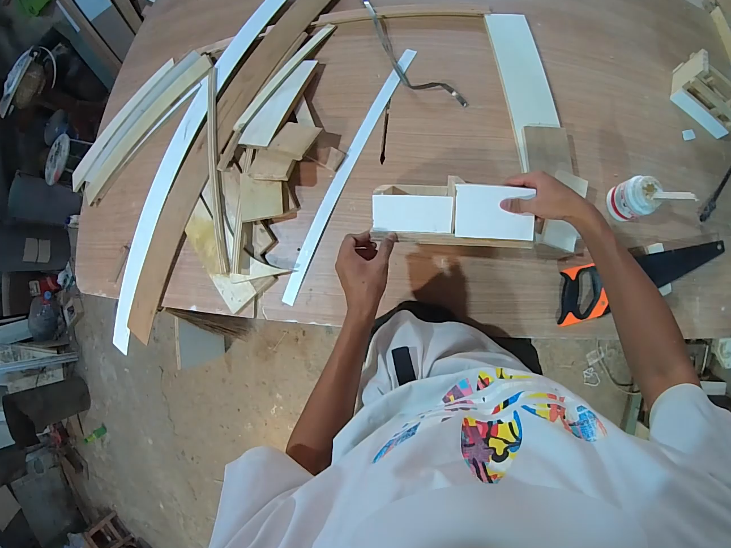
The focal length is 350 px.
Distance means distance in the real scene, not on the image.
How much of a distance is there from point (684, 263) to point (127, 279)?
1.436m

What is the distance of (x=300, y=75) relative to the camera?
709 millimetres

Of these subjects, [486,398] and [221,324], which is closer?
[486,398]

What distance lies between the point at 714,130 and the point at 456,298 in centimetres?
87.0

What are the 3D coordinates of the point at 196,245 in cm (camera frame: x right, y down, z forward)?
(-41.0, -6.9, 76.7)

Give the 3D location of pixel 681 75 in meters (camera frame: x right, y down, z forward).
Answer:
(0.780, -0.539, 0.502)

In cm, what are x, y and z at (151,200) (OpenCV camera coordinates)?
(-58.3, -19.5, 79.4)

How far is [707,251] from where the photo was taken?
1.792ft

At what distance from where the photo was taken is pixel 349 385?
45.1cm

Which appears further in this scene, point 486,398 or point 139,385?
point 139,385

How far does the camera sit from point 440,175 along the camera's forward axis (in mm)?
667

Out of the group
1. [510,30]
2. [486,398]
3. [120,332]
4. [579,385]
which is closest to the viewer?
[486,398]

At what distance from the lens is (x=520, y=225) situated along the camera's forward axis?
47.9 cm

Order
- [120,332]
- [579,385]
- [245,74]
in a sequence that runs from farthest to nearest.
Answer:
[579,385], [120,332], [245,74]

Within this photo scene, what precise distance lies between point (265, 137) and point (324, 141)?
0.432 feet

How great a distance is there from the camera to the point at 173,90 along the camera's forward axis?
0.776 m

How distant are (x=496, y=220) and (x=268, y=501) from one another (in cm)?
46.4

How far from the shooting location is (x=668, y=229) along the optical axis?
58.1 cm

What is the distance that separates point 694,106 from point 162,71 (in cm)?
148.8

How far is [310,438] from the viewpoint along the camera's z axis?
40.3 centimetres

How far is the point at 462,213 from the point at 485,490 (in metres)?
0.385

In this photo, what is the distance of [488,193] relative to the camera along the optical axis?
47.9 centimetres

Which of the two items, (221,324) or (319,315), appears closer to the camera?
(319,315)
